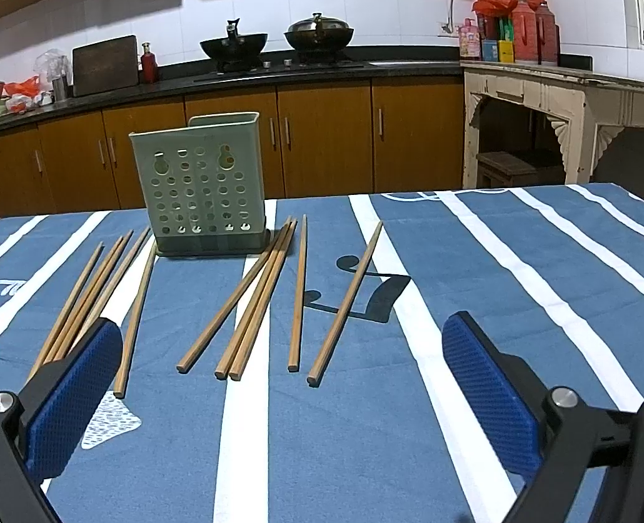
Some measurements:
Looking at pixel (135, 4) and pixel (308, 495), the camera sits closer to pixel (308, 495).
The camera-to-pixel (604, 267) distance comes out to 0.35 metres.
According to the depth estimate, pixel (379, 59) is 1.86 metres from the camera.
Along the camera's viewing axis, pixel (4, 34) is 1.50 metres out.
